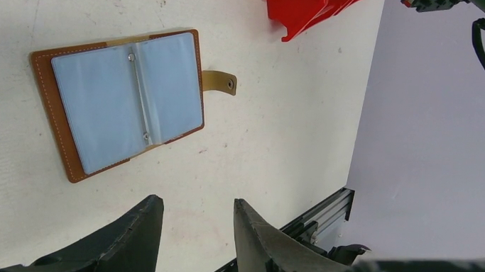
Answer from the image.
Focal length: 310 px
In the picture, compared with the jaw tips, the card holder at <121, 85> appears higher.
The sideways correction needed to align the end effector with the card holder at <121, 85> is 0.070 m to the left.
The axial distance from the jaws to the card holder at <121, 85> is 0.140 m.
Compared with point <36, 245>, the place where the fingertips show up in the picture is higher.
